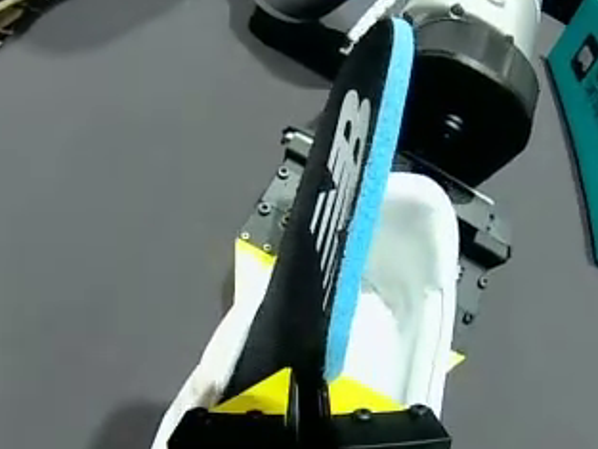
(1) From this vantage point, how far off is the shoe at x=413, y=285?
Options: 0.092 m | 0.147 m
Solution: 0.147 m
(2) Estimate depth: the surface at x=520, y=184.
Options: 0.320 m | 0.618 m
Solution: 0.320 m
(3) How far is the surface at x=127, y=321 from where the picture was taken?
Options: 0.203 m | 0.443 m
Solution: 0.203 m
(4) Range to the surface at x=165, y=149?
Options: 0.140 m | 0.270 m
Solution: 0.270 m
(5) Of the surface at x=277, y=50 and the surface at x=52, y=224, which has the smaller depth?
Options: the surface at x=52, y=224 | the surface at x=277, y=50
Solution: the surface at x=52, y=224
(6) How much distance separates the camera from the surface at x=151, y=132?
Options: 0.058 m | 0.276 m | 0.126 m
Solution: 0.276 m
(7) So how far is the surface at x=388, y=85 from the shoe at x=413, y=285?
Options: 0.048 m | 0.122 m | 0.076 m | 0.030 m
Solution: 0.076 m
